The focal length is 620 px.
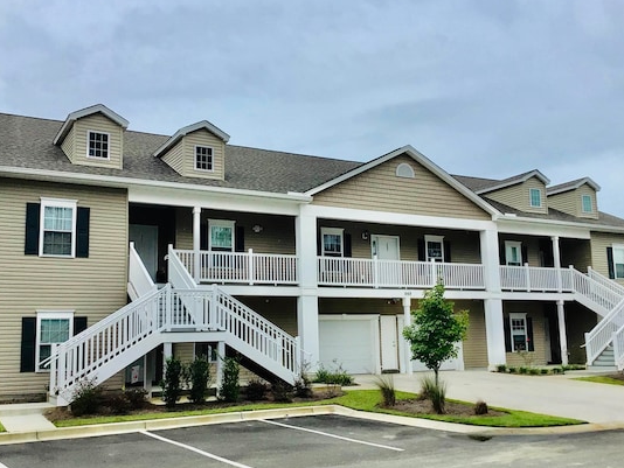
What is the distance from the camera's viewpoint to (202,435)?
11173mm

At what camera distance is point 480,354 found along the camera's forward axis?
24728 millimetres

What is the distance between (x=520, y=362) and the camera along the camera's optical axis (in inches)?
993

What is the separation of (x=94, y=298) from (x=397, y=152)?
36.6 ft

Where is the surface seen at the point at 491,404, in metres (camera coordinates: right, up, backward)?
(4.22, -4.01, -14.35)

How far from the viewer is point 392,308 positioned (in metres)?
23.4

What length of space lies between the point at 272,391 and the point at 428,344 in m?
4.20

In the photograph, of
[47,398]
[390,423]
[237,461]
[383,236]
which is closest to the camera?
[237,461]

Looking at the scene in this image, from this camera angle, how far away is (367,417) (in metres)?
13.2

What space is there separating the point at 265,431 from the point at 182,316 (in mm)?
4457

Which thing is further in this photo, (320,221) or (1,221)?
(320,221)

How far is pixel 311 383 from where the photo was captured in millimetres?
17011

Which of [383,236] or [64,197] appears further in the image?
[383,236]

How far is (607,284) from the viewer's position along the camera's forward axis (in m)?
25.2

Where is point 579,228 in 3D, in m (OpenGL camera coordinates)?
(11.24, 0.25, -25.80)

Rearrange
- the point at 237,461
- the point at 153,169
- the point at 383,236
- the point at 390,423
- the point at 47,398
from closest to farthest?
the point at 237,461, the point at 390,423, the point at 47,398, the point at 153,169, the point at 383,236

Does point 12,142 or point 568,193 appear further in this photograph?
point 568,193

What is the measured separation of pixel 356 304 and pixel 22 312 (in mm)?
11341

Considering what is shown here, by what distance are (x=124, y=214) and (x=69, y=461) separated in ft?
31.6

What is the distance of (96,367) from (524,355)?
57.9 feet

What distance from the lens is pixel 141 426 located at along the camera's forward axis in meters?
12.1

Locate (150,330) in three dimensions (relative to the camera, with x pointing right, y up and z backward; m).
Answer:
(-3.82, -2.29, -14.59)

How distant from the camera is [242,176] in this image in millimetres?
20798
